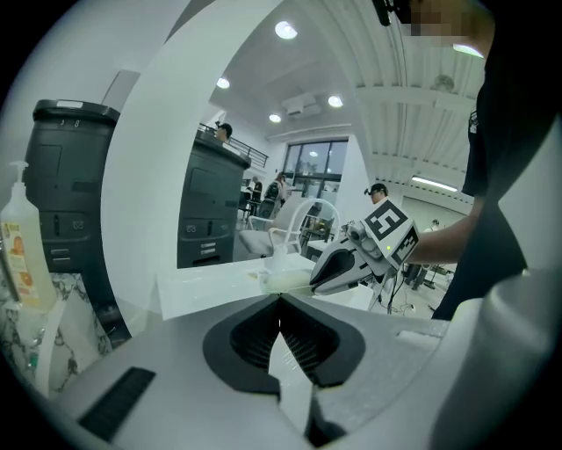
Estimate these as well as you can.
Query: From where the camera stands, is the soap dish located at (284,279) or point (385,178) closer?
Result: soap dish located at (284,279)
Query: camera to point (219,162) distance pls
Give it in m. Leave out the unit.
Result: 0.643
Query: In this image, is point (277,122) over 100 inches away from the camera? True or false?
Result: true
